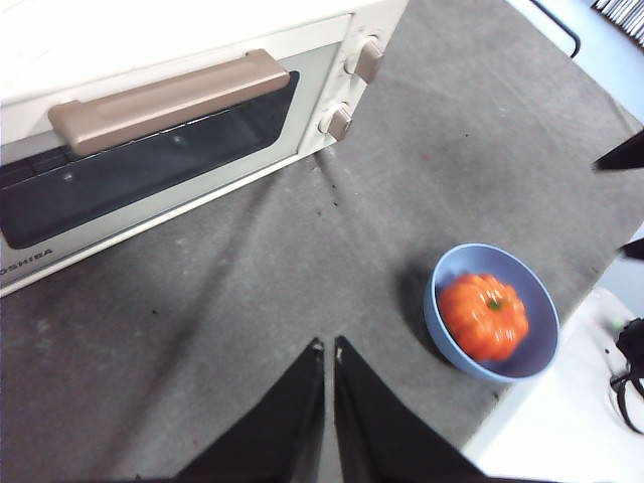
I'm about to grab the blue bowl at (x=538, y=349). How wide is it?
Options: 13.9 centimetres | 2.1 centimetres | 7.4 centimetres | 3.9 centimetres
13.9 centimetres
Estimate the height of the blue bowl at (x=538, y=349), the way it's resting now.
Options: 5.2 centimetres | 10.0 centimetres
5.2 centimetres
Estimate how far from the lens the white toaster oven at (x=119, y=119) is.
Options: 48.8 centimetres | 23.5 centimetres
23.5 centimetres
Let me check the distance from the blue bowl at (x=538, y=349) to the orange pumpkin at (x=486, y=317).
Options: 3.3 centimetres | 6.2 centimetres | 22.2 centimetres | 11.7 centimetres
6.2 centimetres
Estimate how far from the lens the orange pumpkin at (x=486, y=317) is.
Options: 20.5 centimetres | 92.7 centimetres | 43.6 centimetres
43.6 centimetres
